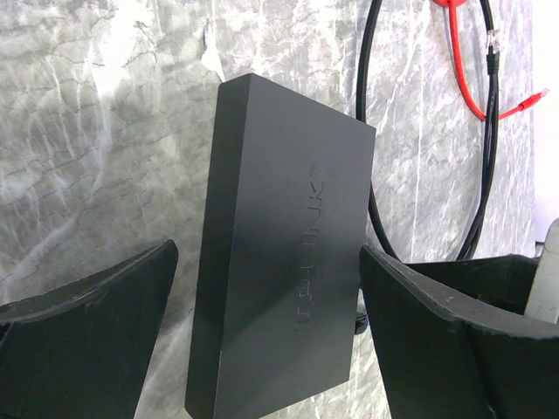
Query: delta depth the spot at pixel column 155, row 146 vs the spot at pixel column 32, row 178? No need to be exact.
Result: 28 millimeters
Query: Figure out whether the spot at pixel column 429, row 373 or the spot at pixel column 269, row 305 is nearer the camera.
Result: the spot at pixel column 429, row 373
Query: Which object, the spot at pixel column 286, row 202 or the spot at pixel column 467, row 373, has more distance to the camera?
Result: the spot at pixel column 286, row 202
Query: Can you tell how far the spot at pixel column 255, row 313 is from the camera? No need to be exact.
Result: 158 millimeters
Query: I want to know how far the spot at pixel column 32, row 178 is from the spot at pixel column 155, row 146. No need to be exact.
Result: 47 millimeters
